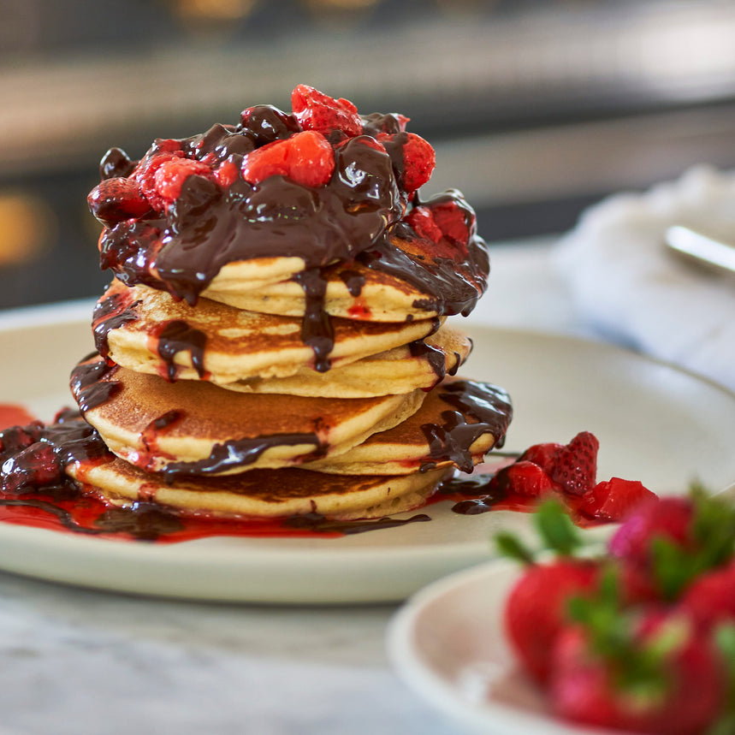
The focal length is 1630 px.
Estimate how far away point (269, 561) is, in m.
0.39
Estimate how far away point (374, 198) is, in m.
0.44
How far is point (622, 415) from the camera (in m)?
0.54
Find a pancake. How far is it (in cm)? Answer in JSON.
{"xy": [262, 491], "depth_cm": 44.6}
